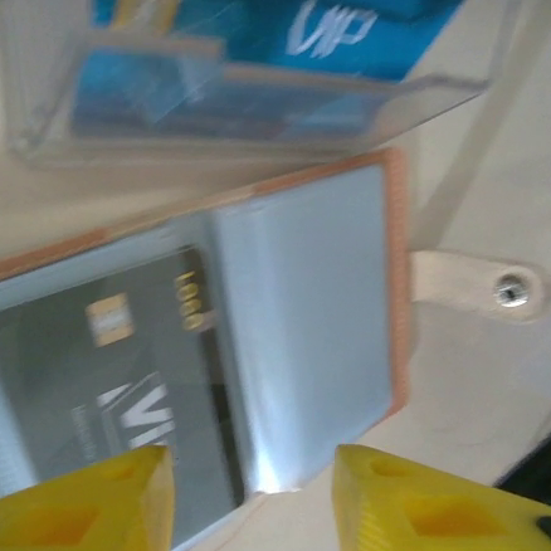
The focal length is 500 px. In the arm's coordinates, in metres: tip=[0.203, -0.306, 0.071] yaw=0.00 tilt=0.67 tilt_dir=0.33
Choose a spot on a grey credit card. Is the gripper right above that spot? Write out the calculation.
Grey credit card: at (108, 367)
Going straight down, the gripper lands at: (153, 391)
Error right in the image ≈ -0.011 m
Error up in the image ≈ 0.009 m
Image right, in the arm's axes = (cos(yaw), sin(yaw)) = (cos(0.00), sin(0.00)) = (1.000, 0.000)
Image up, in the arm's axes = (-sin(yaw), cos(yaw)) = (0.000, 1.000)
Move = error right * image right + error up * image up = -0.011 * (1.000, 0.000) + 0.009 * (0.000, 1.000) = (-0.011, 0.009) m
New position = tip + move = (0.203, -0.306) + (-0.011, 0.009) = (0.192, -0.297) m
Length of the move = sqrt((-0.011)^2 + 0.009^2) = 0.014 m
Lined up (within 0.02 m)? 0.014 < 0.02, so yes
